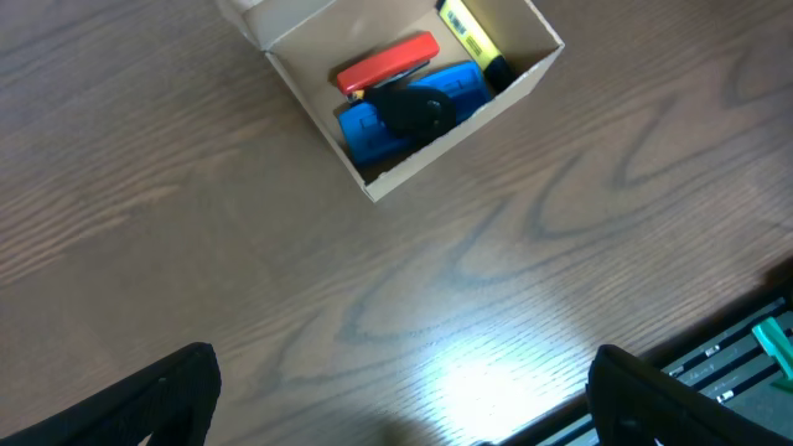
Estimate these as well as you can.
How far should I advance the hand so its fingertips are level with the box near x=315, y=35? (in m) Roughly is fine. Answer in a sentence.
Moving straight along its axis, the tool tip reaches the level of the box near x=315, y=35 after 0.31 m.

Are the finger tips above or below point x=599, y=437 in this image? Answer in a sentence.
In the image, the finger tips are above point x=599, y=437.

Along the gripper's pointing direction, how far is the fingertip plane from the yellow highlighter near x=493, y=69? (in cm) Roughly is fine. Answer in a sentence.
To be level with the yellow highlighter near x=493, y=69, the gripper must still advance 34 cm.

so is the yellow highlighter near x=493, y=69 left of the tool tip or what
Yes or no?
no

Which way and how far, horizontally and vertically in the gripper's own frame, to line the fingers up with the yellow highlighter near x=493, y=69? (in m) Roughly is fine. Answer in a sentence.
The in-plane displacement from the gripper axis to the yellow highlighter near x=493, y=69 amounts to 0.09 m right and 0.04 m up.

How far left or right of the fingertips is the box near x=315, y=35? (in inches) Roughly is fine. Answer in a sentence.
The horizontal offset in the image from the tool tip to the box near x=315, y=35 is 3 in left.

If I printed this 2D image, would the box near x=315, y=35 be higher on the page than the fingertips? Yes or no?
Yes.

